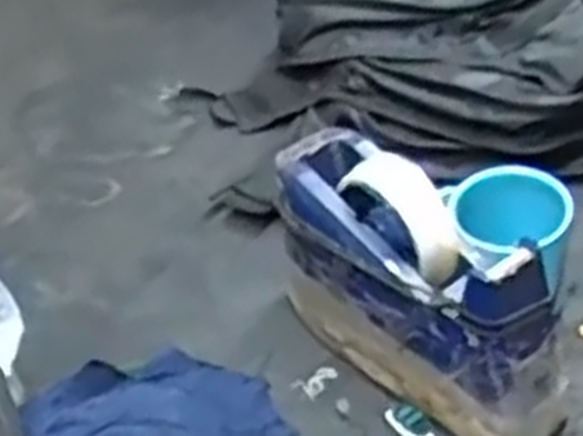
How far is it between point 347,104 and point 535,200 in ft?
0.760

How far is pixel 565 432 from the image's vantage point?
0.621m

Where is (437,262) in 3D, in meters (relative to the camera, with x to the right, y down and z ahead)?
(0.082, 0.025, 0.621)

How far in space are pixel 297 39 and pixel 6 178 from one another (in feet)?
0.844

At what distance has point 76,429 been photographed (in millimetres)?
661

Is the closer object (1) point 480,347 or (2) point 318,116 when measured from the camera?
(1) point 480,347

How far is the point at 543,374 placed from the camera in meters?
0.598

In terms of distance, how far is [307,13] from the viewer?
0.897 m

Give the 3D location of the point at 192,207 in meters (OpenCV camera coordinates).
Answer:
(-0.073, -0.008, 0.829)

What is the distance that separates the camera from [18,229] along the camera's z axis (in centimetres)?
84.4

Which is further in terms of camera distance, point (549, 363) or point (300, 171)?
point (300, 171)

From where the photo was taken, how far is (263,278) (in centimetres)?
75.7

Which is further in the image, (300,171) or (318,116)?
(318,116)

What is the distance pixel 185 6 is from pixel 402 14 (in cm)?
30.7

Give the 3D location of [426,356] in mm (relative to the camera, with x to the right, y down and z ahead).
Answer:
(76, 78, 621)

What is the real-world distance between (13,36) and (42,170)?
0.232 metres

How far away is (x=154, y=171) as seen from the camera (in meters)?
0.874

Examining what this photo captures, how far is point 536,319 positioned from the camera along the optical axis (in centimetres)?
58.3

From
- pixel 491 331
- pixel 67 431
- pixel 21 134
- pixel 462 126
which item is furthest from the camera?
pixel 21 134

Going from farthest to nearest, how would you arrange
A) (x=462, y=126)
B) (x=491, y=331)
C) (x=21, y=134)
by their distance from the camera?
(x=21, y=134), (x=462, y=126), (x=491, y=331)

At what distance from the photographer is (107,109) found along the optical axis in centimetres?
96.2

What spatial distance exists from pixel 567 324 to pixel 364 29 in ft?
1.016

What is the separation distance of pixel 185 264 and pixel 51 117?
250mm
